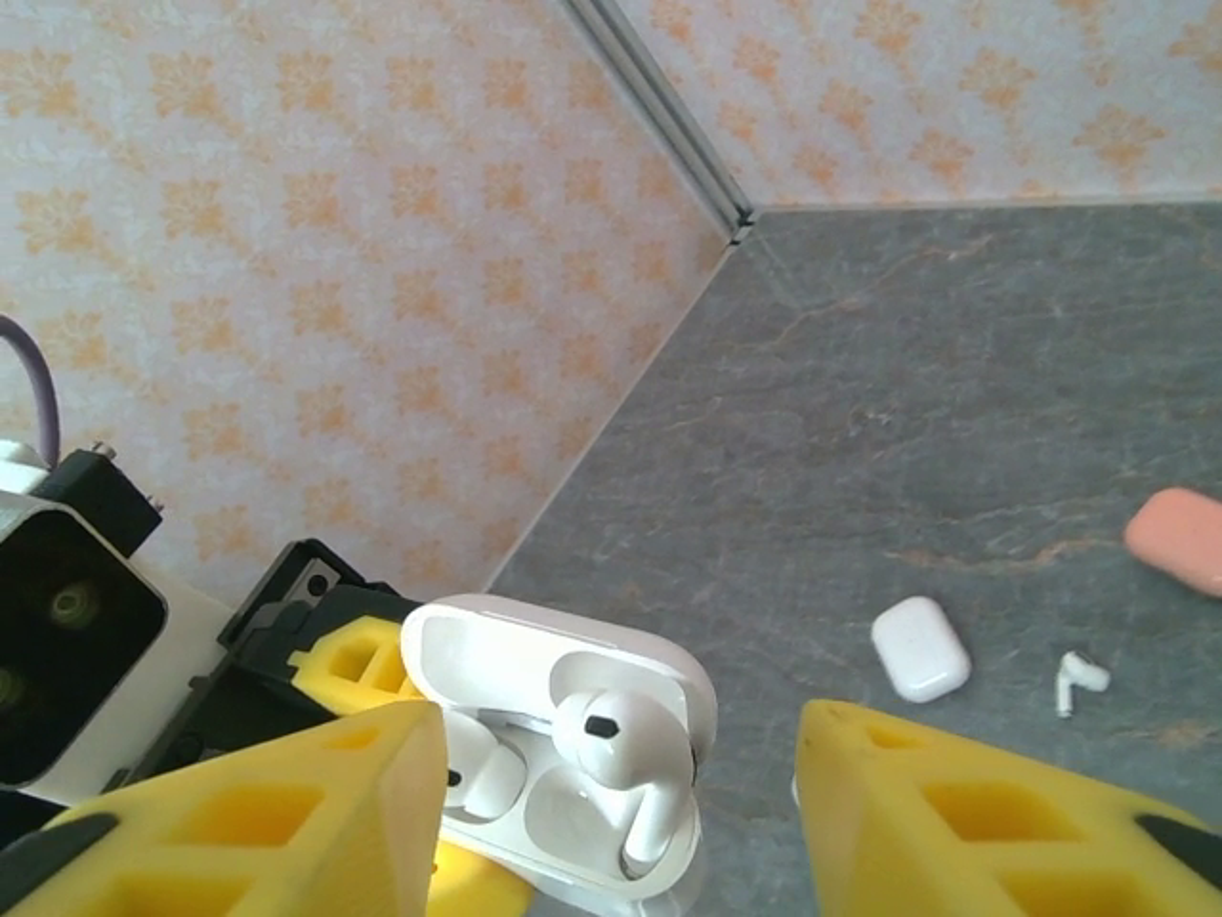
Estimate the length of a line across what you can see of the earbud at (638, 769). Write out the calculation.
Real size: about 2.5 cm
Endpoints: (596, 694), (673, 832)
Size in the image = sqrt((673 - 596)^2 + (832 - 694)^2) = 158 px
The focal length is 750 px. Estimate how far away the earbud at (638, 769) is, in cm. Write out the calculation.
Depth = focal length * real size / size in the image = 750 * 2.5 / 158 = 11.9 cm
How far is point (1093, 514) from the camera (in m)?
0.430
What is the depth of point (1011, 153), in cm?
59.7
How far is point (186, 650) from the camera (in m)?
0.178
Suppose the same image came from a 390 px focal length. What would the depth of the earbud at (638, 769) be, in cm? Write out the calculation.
Depth = focal length * real size / size in the image = 390 * 2.5 / 158 = 6.2 cm
